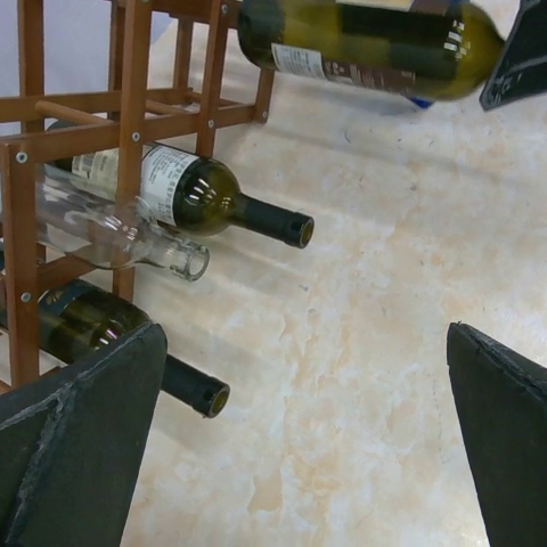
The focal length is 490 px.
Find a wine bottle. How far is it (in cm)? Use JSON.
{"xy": [414, 48], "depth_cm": 36.2}
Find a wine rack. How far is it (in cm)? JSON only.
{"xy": [45, 145], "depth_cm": 34.5}
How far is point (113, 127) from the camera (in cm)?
39.8
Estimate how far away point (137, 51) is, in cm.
37.9
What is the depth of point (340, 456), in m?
0.42
